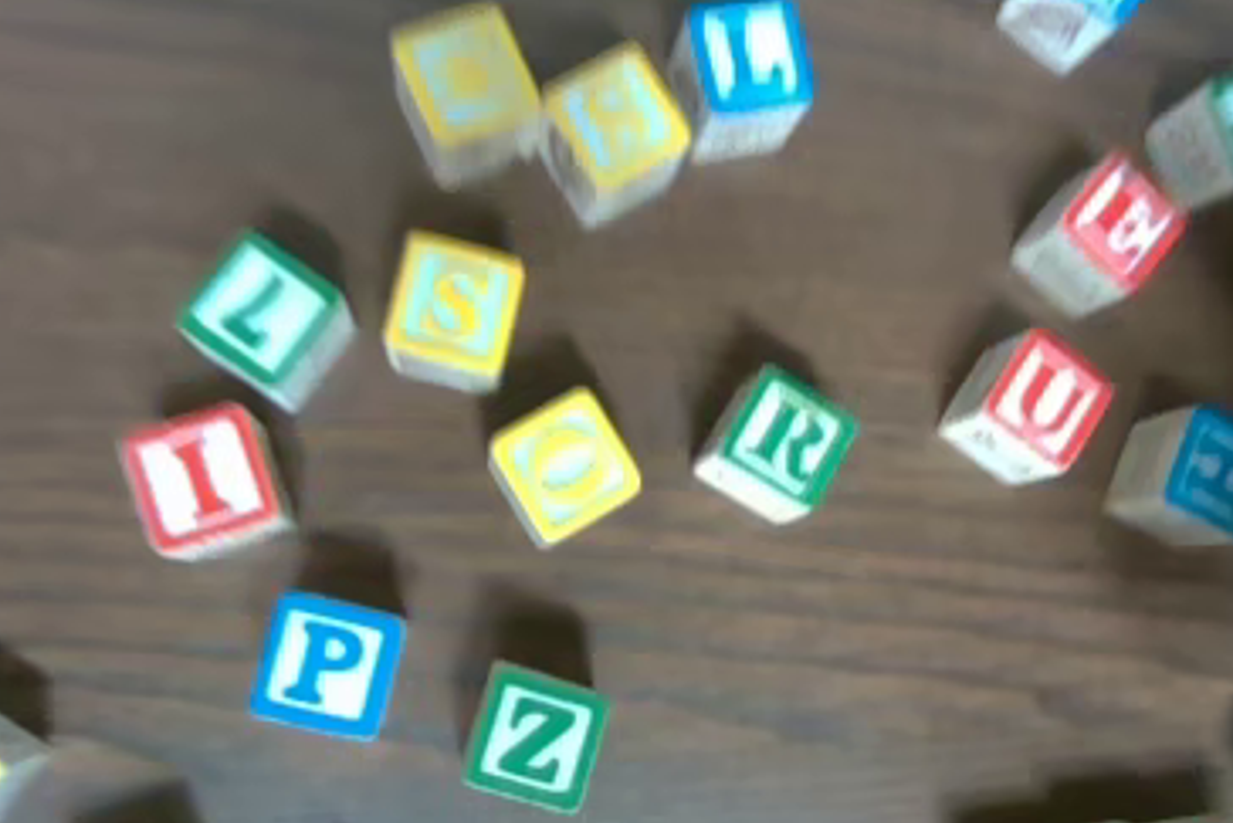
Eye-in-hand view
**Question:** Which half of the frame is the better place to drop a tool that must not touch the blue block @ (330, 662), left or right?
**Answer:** right

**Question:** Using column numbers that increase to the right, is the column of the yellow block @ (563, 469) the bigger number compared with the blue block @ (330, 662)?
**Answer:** yes

